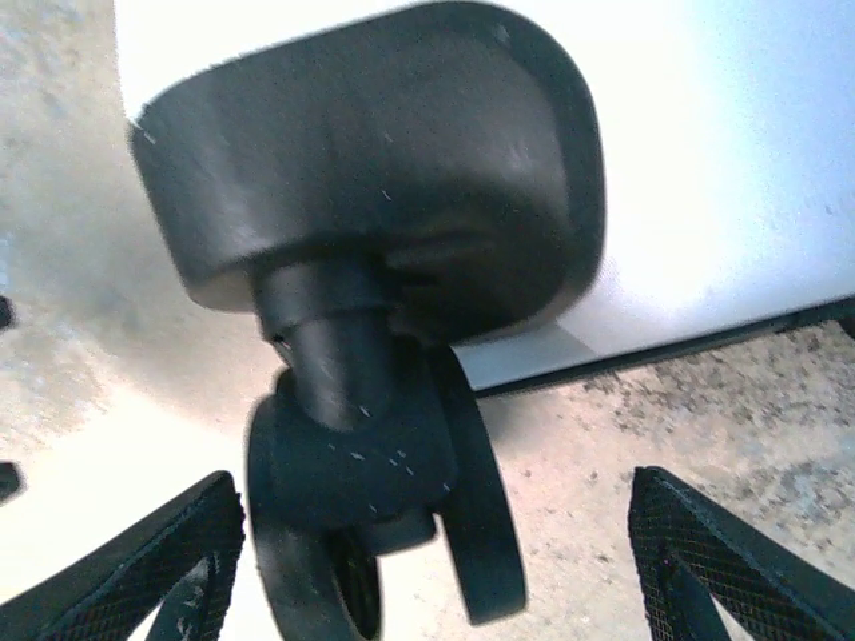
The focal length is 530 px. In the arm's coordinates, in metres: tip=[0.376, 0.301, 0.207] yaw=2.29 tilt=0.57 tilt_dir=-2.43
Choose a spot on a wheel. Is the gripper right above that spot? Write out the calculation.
Wheel: pixel (318, 577)
Spot straight below the gripper: (435, 495)
Error right in the picture ≈ -0.022 m
Error up in the picture ≈ -0.014 m
Picture right, in the arm's axes = (cos(yaw), sin(yaw)) = (cos(2.29), sin(2.29)) = (-0.659, 0.752)
Picture up, in the arm's axes = (-sin(yaw), cos(yaw)) = (-0.752, -0.659)
Move = error right * picture right + error up * picture up = -0.022 * (-0.659, 0.752) + (-0.014) * (-0.752, -0.659) = (0.025, -0.007) m
New position = tip + move = (0.376, 0.301) + (0.025, -0.007) = (0.401, 0.294) m
Distance to move = sqrt(0.025^2 + (-0.007)^2) = 0.026 m
Lined up (within 0.02 m)? 0.026 >= 0.02, so no
